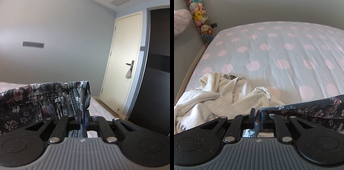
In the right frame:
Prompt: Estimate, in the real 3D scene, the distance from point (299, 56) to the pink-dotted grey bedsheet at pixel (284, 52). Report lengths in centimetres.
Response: around 8.8 centimetres

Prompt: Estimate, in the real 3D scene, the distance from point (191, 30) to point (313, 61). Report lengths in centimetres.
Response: around 181.5 centimetres

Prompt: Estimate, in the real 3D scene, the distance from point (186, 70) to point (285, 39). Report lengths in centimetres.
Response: around 141.6 centimetres

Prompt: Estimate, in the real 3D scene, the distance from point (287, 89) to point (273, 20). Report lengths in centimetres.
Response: around 155.0 centimetres

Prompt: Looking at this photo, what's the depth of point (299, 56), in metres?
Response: around 0.492 metres

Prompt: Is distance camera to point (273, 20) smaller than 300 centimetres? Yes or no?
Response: yes

